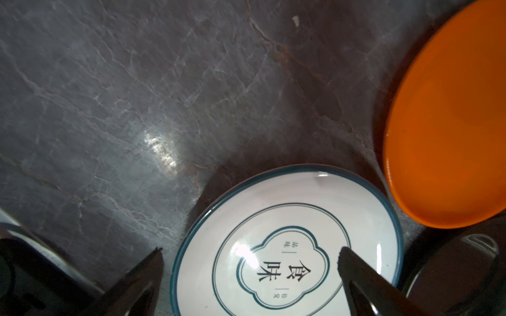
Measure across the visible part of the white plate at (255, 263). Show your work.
Real span ≈ 17.0 cm
Opposite edges: (184, 240), (402, 240)
Apparent span = 402 - 184 = 218 px
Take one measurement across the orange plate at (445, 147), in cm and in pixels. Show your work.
Real span ≈ 13.8 cm
Opposite edges: (444, 25), (444, 228)
Apparent span = 228 - 25 = 203 px
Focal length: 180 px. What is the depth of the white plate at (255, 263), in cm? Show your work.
Distance from the camera = focal length × real span / apparent span = 180 × 17.0 / 218 = 14.0 cm
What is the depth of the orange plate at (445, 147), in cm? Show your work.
Distance from the camera = focal length × real span / apparent span = 180 × 13.8 / 203 = 12.2 cm
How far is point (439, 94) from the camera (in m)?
0.119
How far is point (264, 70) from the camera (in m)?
0.112
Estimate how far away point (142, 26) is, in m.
0.098
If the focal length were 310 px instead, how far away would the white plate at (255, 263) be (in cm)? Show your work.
Distance from the camera = focal length × real span / apparent span = 310 × 17.0 / 218 = 24.2 cm
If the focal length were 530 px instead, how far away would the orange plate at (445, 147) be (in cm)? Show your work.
Distance from the camera = focal length × real span / apparent span = 530 × 13.8 / 203 = 36.0 cm
